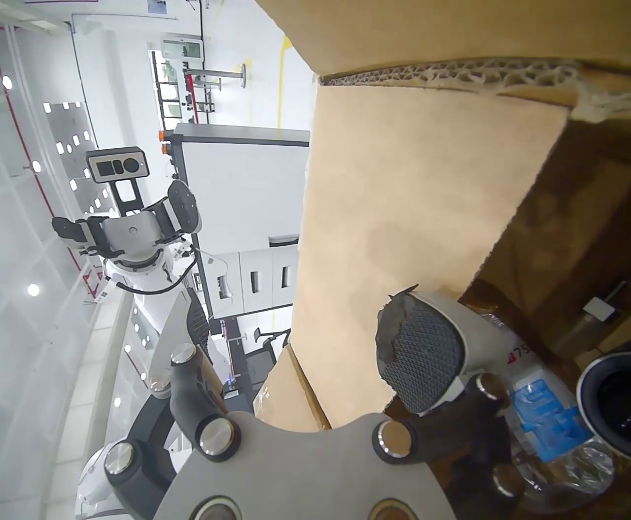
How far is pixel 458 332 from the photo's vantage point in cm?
6.6

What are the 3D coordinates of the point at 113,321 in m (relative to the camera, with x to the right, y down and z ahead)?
(-3.751, 1.118, 4.532)

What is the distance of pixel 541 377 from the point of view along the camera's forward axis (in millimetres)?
152

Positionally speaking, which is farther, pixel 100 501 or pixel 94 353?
pixel 94 353

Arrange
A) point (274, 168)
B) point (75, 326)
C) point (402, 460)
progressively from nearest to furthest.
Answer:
point (402, 460)
point (274, 168)
point (75, 326)

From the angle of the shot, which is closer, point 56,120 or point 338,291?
point 338,291

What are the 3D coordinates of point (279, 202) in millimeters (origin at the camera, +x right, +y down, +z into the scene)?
(-102, -210, 839)

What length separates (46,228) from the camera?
391.0 centimetres

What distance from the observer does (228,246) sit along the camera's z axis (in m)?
0.839

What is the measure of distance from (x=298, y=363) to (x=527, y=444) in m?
0.186

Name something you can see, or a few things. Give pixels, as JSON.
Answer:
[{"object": "clear bottle", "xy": [543, 408]}]

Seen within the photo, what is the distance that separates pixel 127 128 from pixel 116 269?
5.273 meters

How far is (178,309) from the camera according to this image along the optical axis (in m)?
0.107

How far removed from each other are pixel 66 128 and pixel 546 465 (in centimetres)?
609.8

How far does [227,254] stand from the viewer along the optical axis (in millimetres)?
858

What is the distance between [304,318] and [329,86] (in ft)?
0.559

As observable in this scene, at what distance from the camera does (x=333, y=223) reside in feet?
0.479

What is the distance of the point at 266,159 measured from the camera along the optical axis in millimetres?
747
